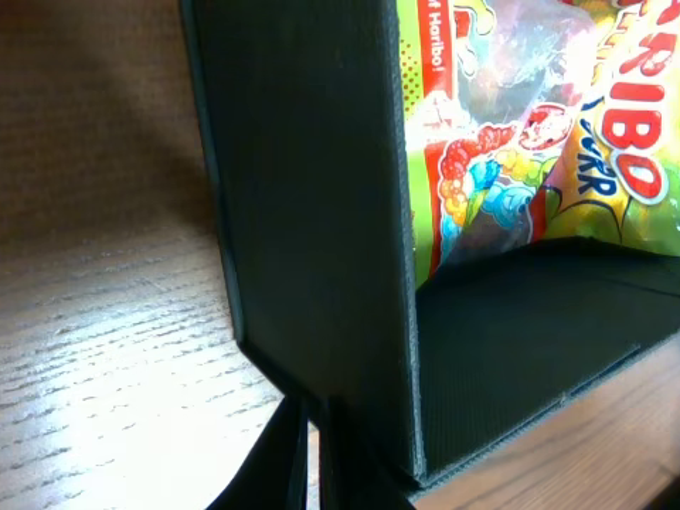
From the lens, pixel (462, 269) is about 17.4 cm away.
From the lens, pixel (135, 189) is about 12.1 cm away.
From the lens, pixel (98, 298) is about 12.1 cm away.
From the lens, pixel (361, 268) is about 8.0 cm away.
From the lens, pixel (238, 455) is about 15.4 cm away.
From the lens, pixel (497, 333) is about 13.1 cm away.
